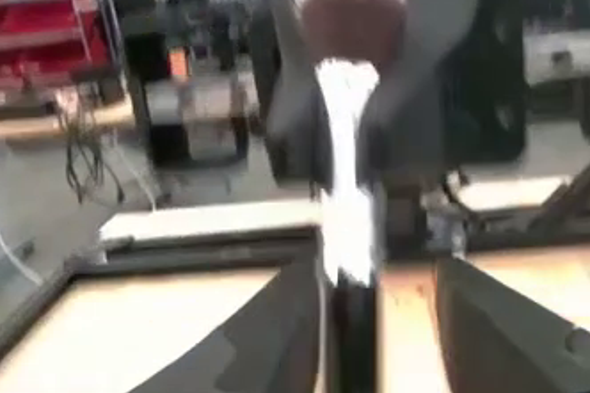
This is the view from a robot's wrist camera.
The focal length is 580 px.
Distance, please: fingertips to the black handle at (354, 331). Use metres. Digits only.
0.013

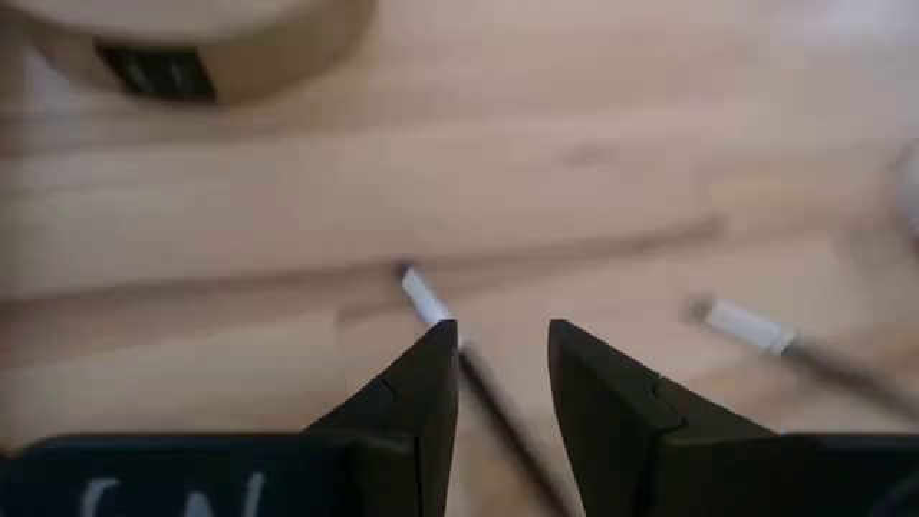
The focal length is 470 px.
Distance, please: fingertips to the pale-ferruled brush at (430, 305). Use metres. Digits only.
0.057

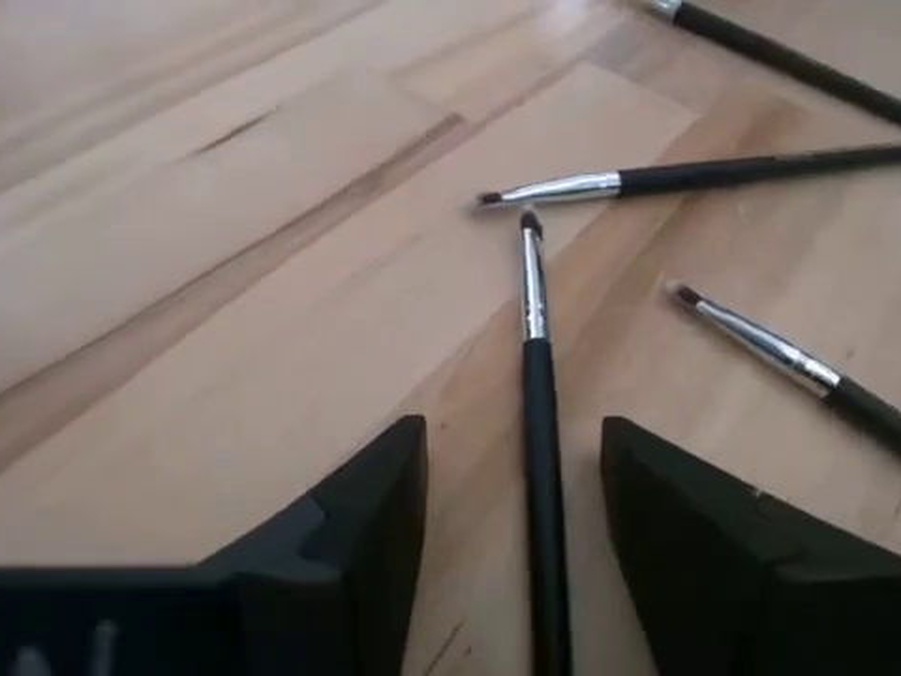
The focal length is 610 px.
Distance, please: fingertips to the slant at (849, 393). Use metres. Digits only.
0.067

